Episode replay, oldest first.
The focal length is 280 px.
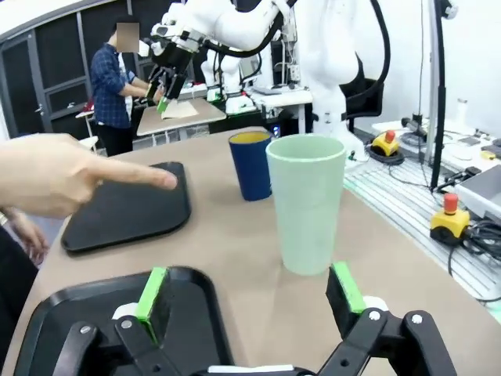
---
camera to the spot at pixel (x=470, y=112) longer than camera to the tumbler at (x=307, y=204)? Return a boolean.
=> True
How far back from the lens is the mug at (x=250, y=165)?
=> 49.8 cm or so.
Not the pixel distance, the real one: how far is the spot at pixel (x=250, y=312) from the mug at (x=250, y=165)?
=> 26.7 cm or so.
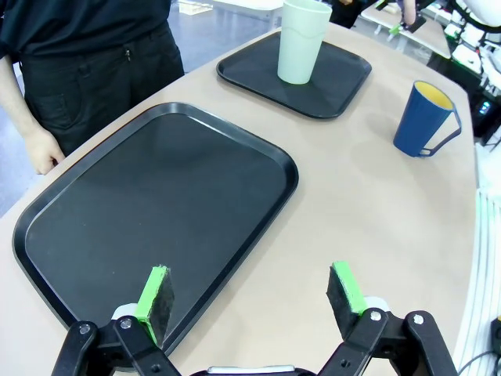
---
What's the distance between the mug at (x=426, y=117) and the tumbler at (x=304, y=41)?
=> Approximately 24.5 cm.
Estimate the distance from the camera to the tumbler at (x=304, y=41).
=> That's 44.4 cm.
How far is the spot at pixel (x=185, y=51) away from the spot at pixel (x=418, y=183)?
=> 253.9 cm
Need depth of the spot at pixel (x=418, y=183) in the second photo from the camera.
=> Roughly 40.6 cm from the viewpoint.
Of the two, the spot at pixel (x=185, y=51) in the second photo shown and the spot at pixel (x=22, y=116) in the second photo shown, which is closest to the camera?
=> The spot at pixel (x=22, y=116) in the second photo shown, I think.
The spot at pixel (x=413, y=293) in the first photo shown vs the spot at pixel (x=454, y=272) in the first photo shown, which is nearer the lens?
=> The spot at pixel (x=413, y=293) in the first photo shown is closest.
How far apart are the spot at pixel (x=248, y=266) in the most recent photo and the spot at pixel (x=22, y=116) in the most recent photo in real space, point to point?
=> I'd say 51.8 cm.
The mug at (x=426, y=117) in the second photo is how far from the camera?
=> That's 36.9 cm.
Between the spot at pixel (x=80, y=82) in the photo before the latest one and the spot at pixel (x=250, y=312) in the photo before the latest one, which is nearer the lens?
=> Closer: the spot at pixel (x=250, y=312) in the photo before the latest one
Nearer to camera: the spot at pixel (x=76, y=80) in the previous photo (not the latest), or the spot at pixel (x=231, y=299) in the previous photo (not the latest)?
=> I'd say the spot at pixel (x=231, y=299) in the previous photo (not the latest).
